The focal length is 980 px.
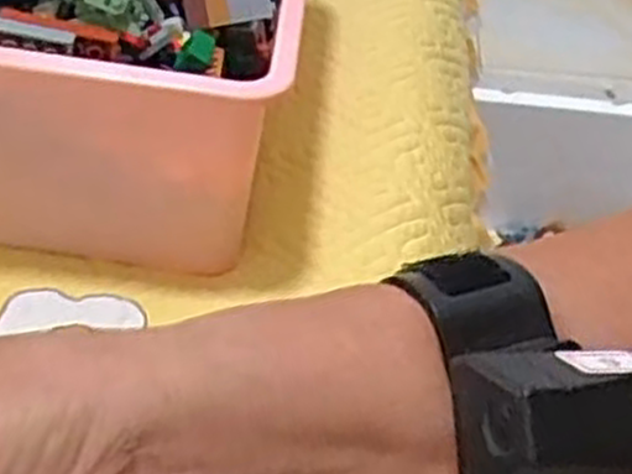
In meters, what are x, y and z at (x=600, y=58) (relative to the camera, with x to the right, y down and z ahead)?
(0.429, -0.271, 1.472)

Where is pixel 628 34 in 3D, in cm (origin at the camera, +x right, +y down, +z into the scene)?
(50.1, -32.7, 155.5)

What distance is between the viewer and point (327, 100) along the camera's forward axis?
52.4cm

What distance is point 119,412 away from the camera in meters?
0.228

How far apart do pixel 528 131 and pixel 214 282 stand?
647mm

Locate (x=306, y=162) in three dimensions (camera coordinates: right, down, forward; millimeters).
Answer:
(-5, -38, 488)

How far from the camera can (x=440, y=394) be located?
0.848 ft

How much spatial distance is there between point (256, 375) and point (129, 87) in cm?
15.4

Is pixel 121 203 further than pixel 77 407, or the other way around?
pixel 121 203

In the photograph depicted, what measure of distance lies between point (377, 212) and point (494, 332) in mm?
195

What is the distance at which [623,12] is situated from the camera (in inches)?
64.33

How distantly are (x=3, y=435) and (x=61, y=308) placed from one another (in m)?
0.188

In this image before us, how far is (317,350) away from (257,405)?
0.021m

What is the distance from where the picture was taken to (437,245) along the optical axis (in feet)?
1.525

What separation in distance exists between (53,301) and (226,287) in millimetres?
72

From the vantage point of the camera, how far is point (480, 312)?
271 mm

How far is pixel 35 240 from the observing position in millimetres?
424

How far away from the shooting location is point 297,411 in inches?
9.68

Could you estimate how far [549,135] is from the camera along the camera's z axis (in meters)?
1.014
